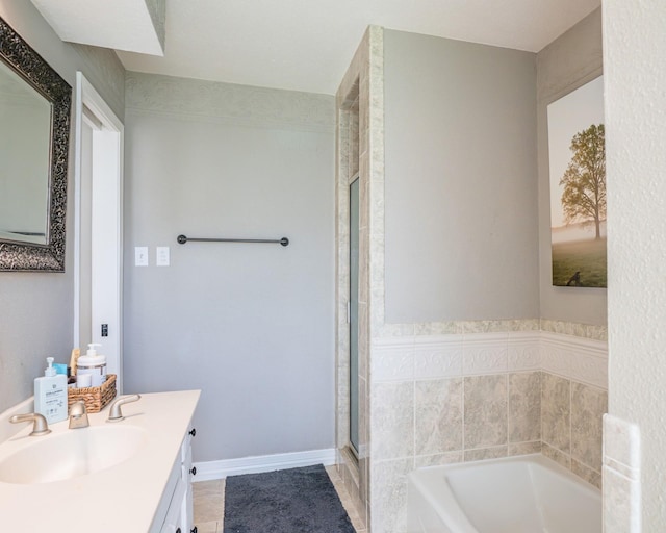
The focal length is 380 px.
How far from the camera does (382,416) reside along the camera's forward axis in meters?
1.82

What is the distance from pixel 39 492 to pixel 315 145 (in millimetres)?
2212

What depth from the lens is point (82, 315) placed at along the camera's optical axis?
6.72 feet

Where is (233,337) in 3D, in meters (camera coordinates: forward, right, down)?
(2.41, -0.63, 0.45)

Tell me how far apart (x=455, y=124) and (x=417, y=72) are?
32 cm

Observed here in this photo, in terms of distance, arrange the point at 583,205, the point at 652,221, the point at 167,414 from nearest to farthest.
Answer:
the point at 652,221
the point at 167,414
the point at 583,205

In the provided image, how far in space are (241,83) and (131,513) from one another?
2348 mm

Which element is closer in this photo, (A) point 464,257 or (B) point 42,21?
(B) point 42,21

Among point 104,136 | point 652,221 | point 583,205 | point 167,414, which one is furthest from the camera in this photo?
point 104,136

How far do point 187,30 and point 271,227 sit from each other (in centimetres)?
113

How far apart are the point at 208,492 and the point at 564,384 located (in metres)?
2.01

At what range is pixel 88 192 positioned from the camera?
2.11 m

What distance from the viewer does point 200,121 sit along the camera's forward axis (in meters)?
2.38

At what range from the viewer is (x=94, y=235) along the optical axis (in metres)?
2.12

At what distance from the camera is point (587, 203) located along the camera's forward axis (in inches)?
68.2

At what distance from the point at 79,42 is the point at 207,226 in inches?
43.0

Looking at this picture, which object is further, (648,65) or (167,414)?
(167,414)

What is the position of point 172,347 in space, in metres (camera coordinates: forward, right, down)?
(2.32, -0.97, 0.49)

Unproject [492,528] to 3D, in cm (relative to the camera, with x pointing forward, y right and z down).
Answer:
(174, 73, 119)

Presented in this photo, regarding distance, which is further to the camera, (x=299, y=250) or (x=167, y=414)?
(x=299, y=250)

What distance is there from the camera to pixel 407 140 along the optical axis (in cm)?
187

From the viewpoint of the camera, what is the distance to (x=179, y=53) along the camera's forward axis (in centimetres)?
210

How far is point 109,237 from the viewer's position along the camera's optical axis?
213cm
